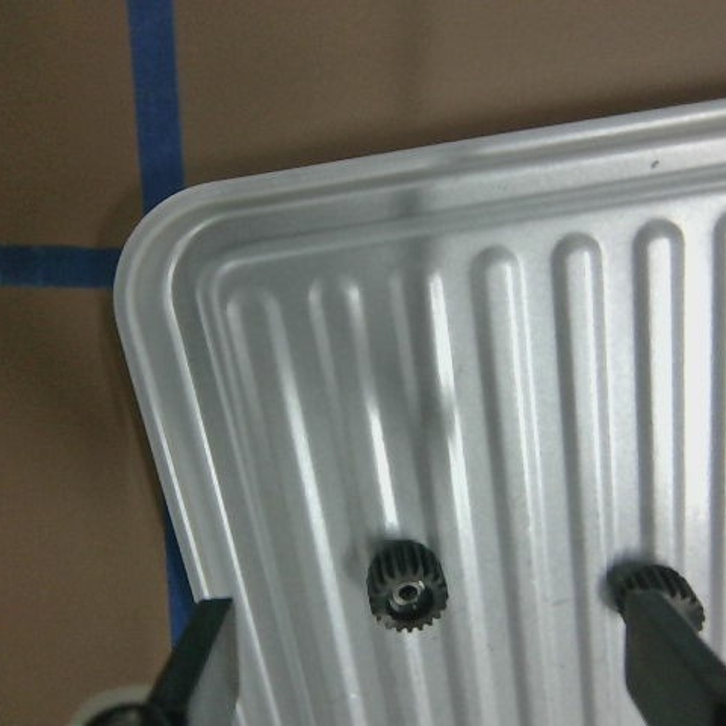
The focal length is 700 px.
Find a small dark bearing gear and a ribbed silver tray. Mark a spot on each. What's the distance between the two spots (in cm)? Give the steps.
Small dark bearing gear: pixel (404, 581), depth ≈ 18.7 cm
Ribbed silver tray: pixel (548, 354), depth ≈ 18.0 cm
Gap across the image ≈ 7.0 cm
Depth gap = 18.7 - 18.0 = 0.7 cm
Straight-line distance = √(gap across the image² + depth gap²) = √(7.0² + 0.7²) = 7.0 cm
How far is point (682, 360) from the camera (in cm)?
18.2
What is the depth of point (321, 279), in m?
0.171
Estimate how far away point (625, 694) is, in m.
0.130
